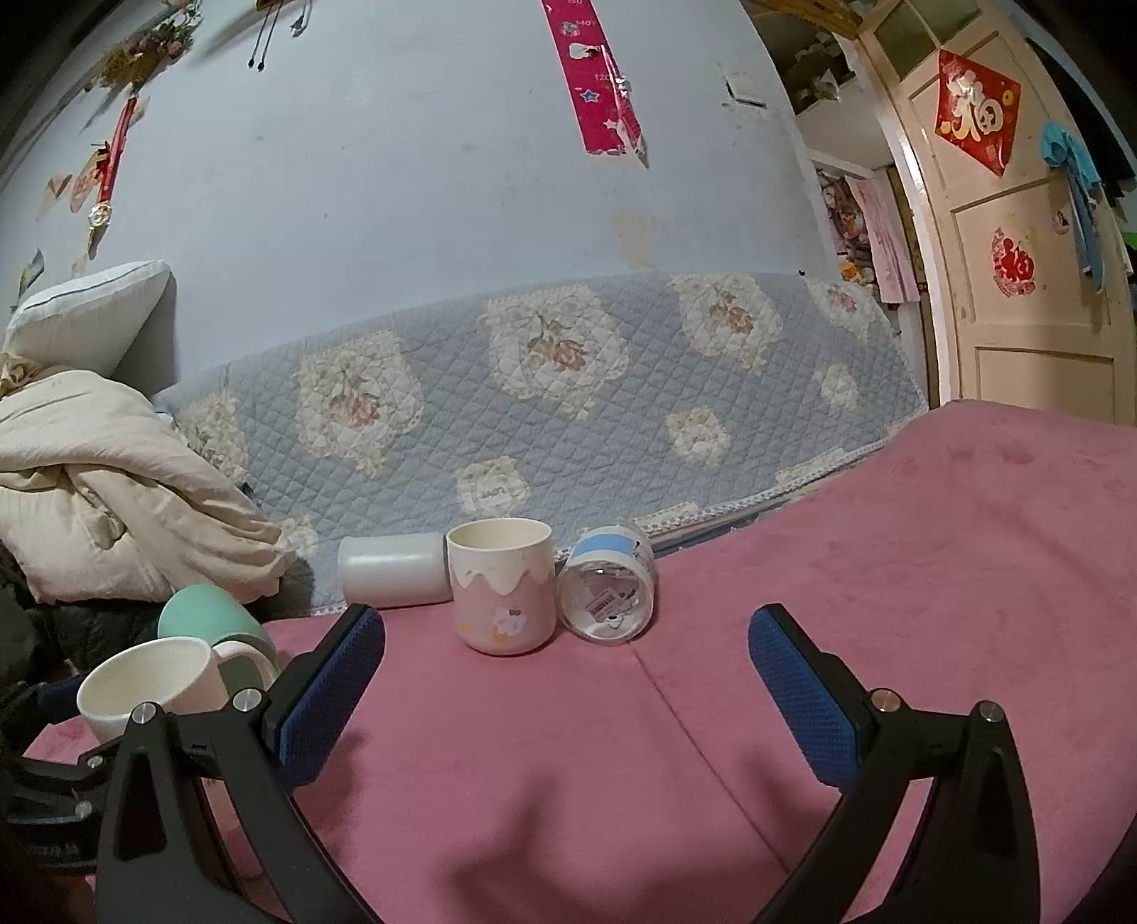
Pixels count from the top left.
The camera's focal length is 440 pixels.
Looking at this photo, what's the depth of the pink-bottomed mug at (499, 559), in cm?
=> 29.1 cm
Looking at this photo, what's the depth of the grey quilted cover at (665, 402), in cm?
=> 58.3 cm
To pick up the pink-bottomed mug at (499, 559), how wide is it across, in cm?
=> 7.5 cm
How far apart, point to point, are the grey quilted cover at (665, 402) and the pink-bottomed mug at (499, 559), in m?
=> 0.378 m
